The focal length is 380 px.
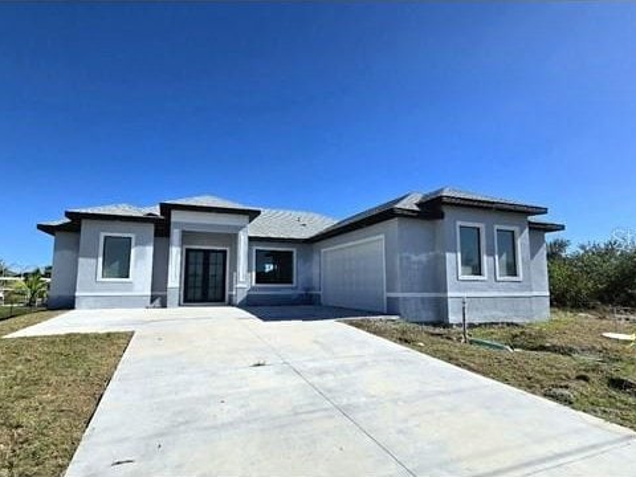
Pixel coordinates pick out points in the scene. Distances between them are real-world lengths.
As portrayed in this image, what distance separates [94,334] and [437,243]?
10170 mm

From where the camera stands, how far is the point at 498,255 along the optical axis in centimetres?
1351

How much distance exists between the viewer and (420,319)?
485 inches

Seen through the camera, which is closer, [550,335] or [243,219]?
[550,335]

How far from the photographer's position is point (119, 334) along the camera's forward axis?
8.60 metres

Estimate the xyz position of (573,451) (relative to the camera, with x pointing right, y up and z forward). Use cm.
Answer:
(221, -184, 335)

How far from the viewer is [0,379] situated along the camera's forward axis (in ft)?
17.0

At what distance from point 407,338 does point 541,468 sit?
5.62 metres

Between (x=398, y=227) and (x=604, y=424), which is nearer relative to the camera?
(x=604, y=424)

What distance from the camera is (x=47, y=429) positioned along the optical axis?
360 cm

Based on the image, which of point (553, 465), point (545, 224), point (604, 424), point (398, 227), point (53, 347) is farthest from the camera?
point (545, 224)

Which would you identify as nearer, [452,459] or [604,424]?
[452,459]

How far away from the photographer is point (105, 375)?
547 centimetres

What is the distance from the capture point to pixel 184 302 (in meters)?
16.8

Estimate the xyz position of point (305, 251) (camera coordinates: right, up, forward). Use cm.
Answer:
(-64, -63, 1924)

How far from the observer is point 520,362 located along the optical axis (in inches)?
263

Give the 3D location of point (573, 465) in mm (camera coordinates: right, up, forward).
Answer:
(2031, -1811, 3082)

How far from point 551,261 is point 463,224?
14088mm

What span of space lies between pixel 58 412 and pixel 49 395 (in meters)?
0.71

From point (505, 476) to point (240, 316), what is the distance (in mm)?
9980

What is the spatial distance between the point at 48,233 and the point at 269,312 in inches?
419

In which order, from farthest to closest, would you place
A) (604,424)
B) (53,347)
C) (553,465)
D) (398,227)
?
1. (398,227)
2. (53,347)
3. (604,424)
4. (553,465)

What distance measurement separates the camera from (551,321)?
13920mm
